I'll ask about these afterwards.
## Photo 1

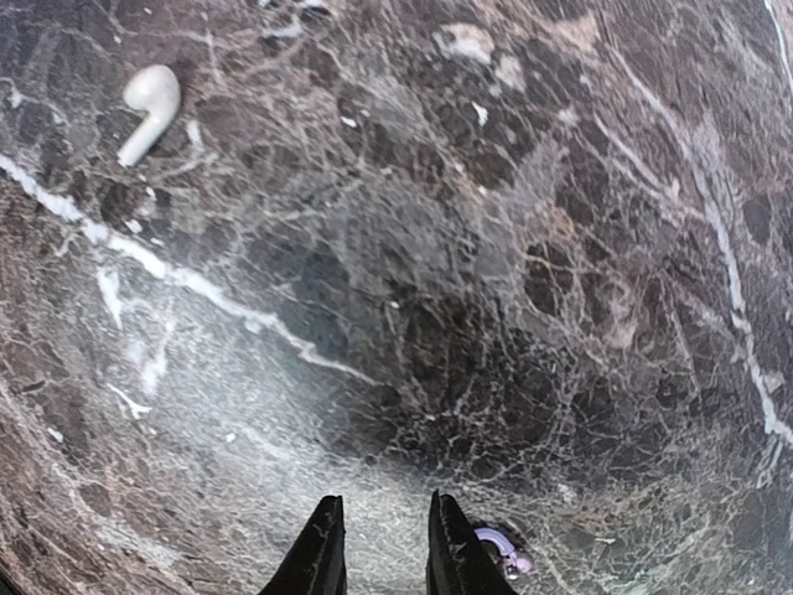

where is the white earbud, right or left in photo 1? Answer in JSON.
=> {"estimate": "left"}
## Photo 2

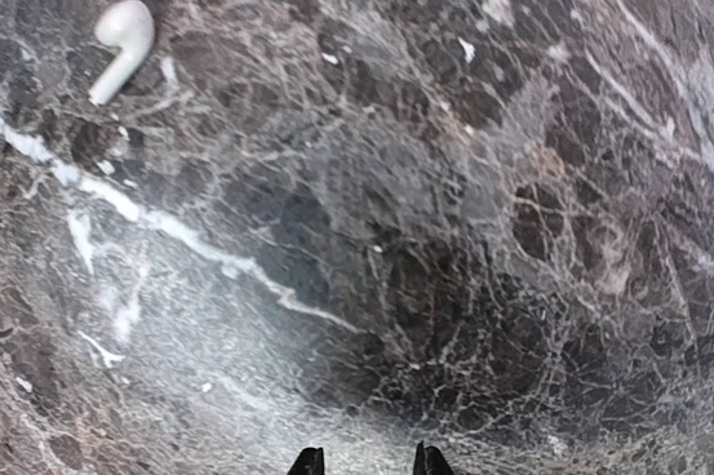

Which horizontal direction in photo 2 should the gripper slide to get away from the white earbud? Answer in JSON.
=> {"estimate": "right"}
